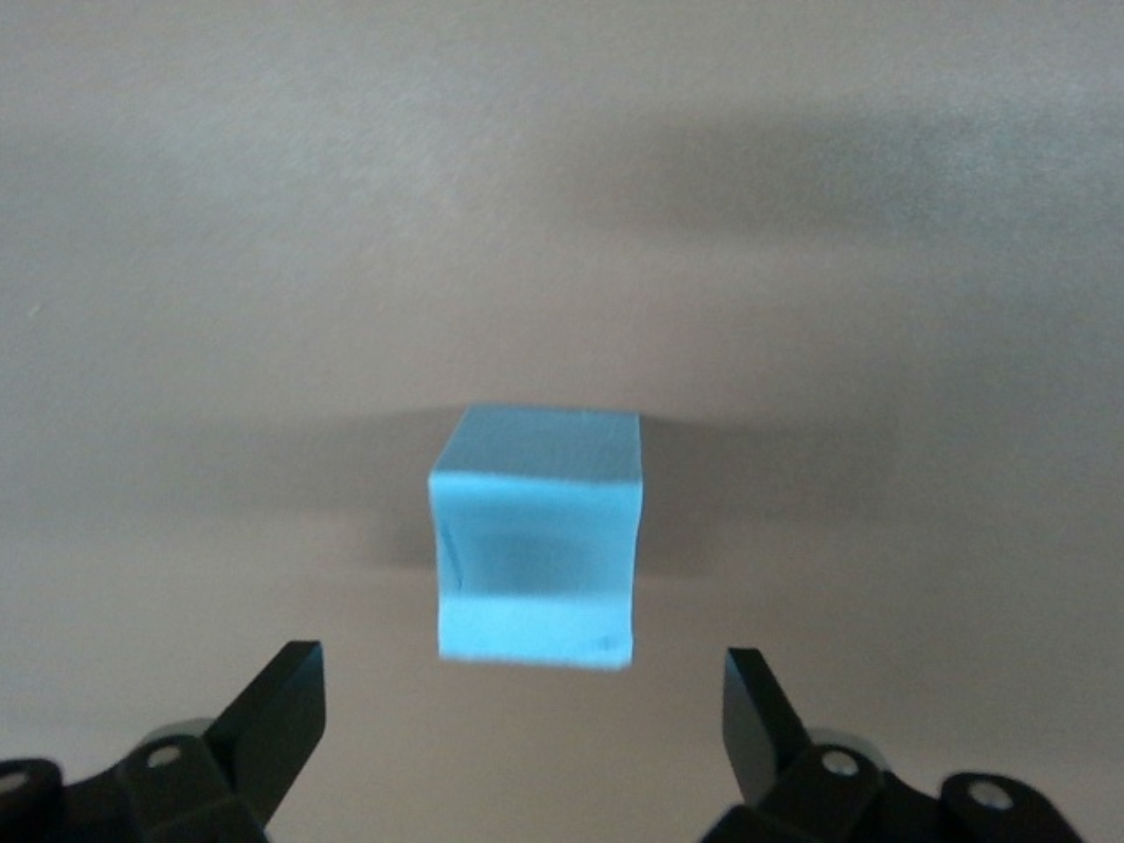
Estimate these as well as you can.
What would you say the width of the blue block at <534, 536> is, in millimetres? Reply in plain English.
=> The real-world width of the blue block at <534, 536> is close to 54 millimetres.
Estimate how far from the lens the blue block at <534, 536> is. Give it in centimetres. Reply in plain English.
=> The camera is separated from the blue block at <534, 536> by 18.2 centimetres.
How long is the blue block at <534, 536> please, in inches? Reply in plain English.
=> At its longest, the blue block at <534, 536> measures roughly 3.2 inches.
